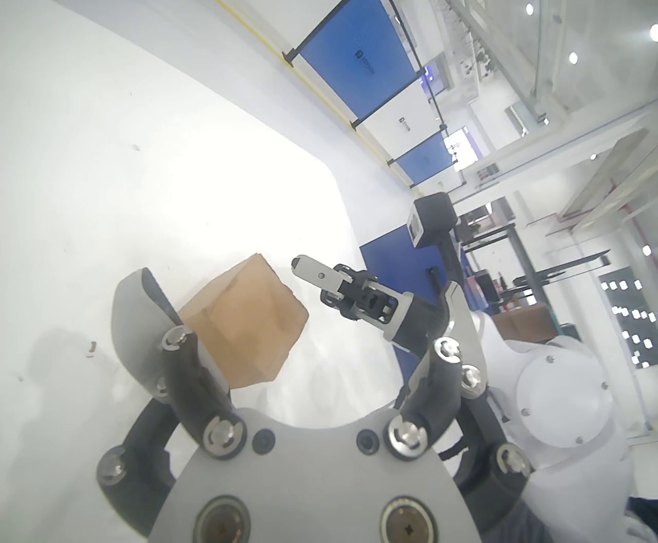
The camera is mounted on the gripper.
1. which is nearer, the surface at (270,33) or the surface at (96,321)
The surface at (96,321)
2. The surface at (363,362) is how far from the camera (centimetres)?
~44.2 cm
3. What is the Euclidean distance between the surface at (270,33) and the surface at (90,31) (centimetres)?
~296.3 cm
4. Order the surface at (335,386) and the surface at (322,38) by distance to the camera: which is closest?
The surface at (335,386)
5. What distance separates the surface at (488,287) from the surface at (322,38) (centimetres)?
~296.1 cm
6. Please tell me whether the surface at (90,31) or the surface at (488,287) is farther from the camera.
The surface at (488,287)
